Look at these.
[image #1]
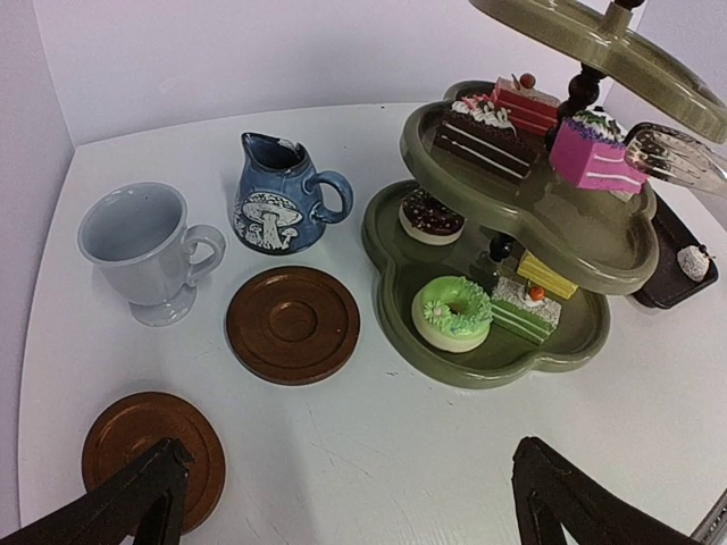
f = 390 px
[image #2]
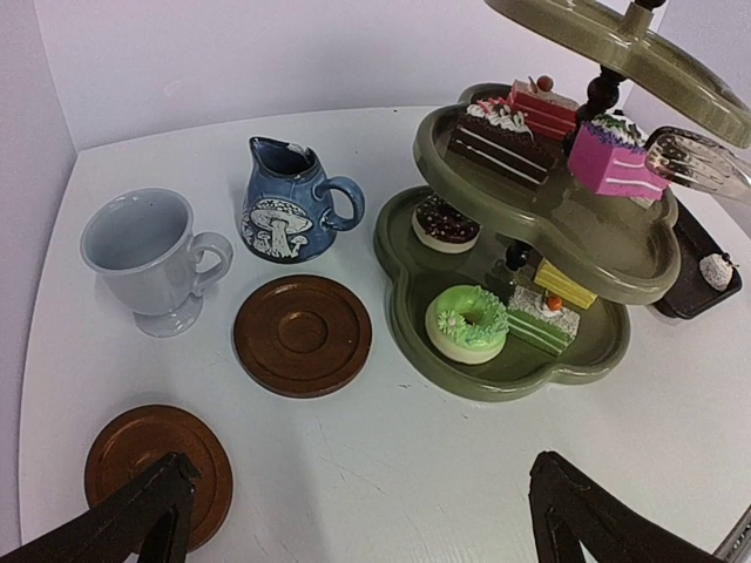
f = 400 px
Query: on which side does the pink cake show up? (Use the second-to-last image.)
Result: right
